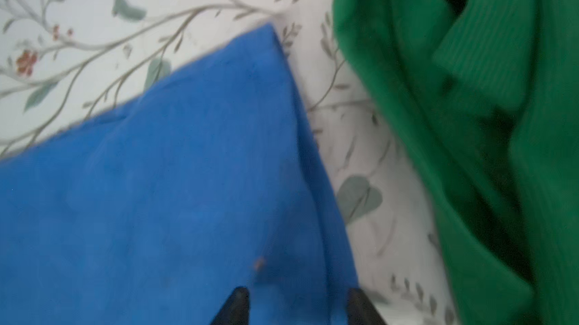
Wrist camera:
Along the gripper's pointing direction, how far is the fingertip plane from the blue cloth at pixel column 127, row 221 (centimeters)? Approximately 3 cm.
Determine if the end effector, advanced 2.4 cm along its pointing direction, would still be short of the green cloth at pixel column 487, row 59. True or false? false
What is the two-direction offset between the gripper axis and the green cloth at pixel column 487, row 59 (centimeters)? Shift 6 cm right and 8 cm up.
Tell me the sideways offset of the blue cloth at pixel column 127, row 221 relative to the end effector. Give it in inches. Estimate: 3 in left.
